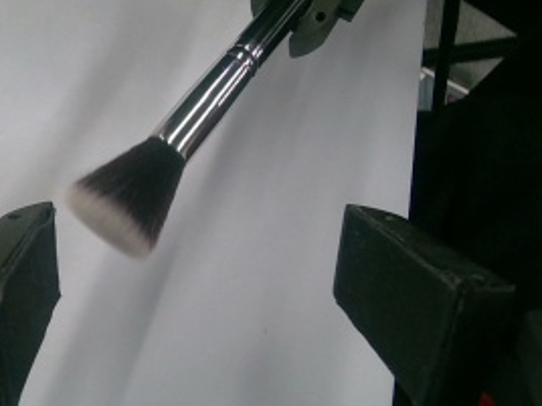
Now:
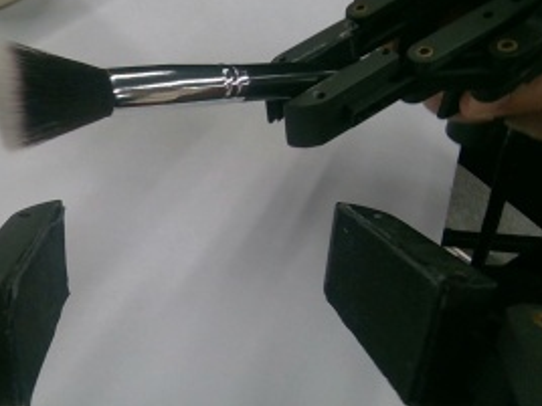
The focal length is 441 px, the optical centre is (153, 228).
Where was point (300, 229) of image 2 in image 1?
[279, 109]
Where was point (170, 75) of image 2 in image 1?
moved
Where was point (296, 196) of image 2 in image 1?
[269, 74]
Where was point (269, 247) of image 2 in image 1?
[252, 137]
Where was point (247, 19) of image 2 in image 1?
out of view
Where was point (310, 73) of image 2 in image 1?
moved
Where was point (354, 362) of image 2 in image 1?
hidden
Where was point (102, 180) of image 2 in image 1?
[66, 110]
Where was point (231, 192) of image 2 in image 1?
hidden
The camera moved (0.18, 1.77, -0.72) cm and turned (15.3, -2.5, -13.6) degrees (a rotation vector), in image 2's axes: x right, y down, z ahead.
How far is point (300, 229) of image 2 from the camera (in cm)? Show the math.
Same point in image 1: (279, 109)
Lens distortion: small
Corrected for the turn = (279, 109) rotated by (-15.3, 2.5, 13.6) degrees = (307, 262)
Disparity in y = 262 - 229 = 33 px
Pixels from centre = 262 - 228 = 34 px
Depth = (focal length × move down - pixels from centre × move ahead) / disparity = (441 × 1.77 - 34 × (-0.72)) / 33 = (780.57 - (-24.48)) / 33 = 805.05 / 33 = 24.4 cm
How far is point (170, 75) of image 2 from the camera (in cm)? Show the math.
Same point in image 1: it moved, so can't triangulate
Depth ≈ 12.6 cm
